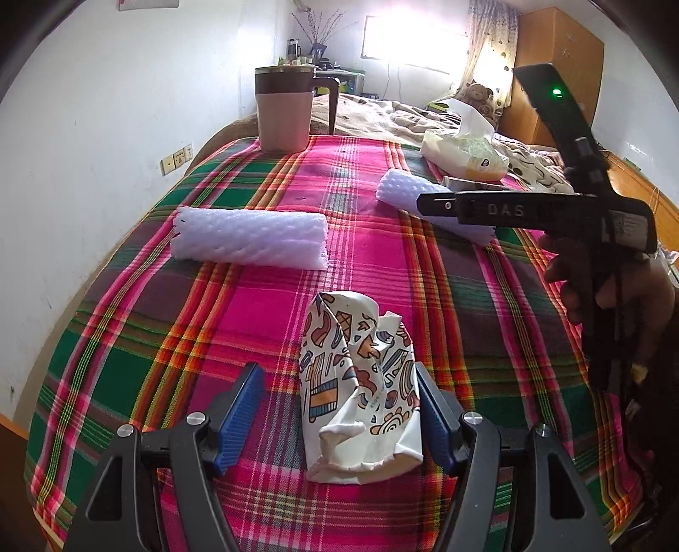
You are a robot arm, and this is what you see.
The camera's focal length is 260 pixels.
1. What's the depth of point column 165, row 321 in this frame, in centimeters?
13.2 cm from the camera.
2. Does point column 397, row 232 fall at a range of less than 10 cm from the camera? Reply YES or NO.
NO.
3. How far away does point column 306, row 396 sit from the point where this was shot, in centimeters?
Somewhere near 9.9 cm.
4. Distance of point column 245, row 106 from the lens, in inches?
I'd estimate 55.7 in.
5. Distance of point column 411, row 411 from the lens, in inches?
That's 3.4 in.
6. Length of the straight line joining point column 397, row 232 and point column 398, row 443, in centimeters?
Around 16.8 cm, point to point.
